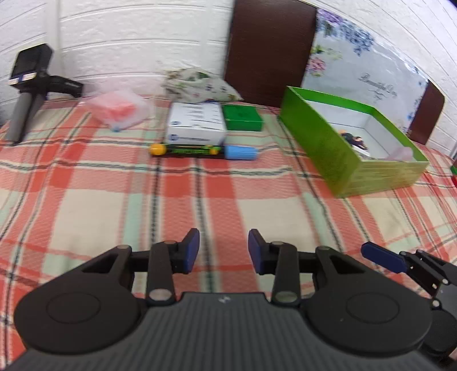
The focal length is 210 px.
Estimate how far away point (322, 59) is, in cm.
35.3
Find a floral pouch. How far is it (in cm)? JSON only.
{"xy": [200, 86], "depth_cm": 28.2}
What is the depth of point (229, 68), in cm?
37.3
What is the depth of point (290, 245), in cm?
9.9
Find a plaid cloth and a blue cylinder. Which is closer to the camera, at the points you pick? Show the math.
Plaid cloth: at (100, 205), depth ≈ 18.9 cm
Blue cylinder: at (240, 153), depth ≈ 26.4 cm
Compare the depths: 18.9 < 26.4
Answer: plaid cloth
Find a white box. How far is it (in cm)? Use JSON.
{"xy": [196, 125], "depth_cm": 25.9}
